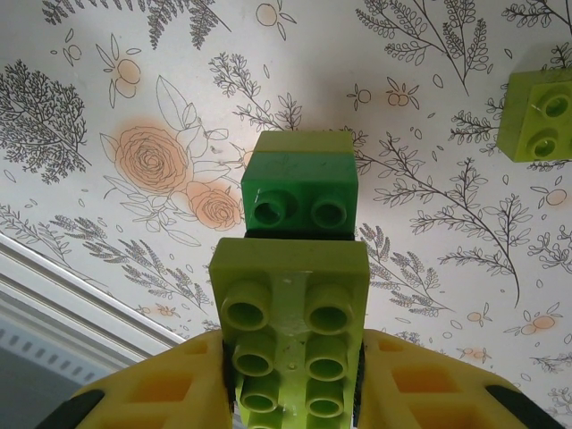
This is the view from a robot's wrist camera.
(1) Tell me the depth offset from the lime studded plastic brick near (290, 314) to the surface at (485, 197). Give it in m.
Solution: 0.099 metres
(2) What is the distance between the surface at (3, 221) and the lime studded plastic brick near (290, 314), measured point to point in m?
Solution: 0.224 metres
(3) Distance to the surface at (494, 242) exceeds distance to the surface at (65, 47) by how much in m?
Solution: 0.035 metres
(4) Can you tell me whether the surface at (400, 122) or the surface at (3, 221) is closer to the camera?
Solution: the surface at (400, 122)
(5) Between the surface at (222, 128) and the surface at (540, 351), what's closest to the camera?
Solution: the surface at (222, 128)
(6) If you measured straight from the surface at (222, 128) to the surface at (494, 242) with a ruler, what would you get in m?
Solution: 0.155 metres
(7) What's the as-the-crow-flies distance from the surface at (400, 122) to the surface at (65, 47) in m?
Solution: 0.153 metres
